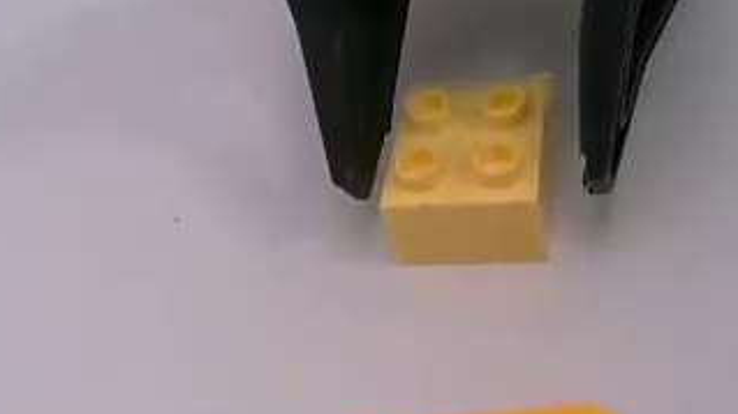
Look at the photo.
What depth would a depth sensor at the camera report for the yellow block at pixel (463, 186)?
A. 0.181 m B. 0.110 m C. 0.300 m
A
Find the true width of the yellow block at pixel (463, 186).
A. 0.017 m B. 0.053 m C. 0.030 m
C
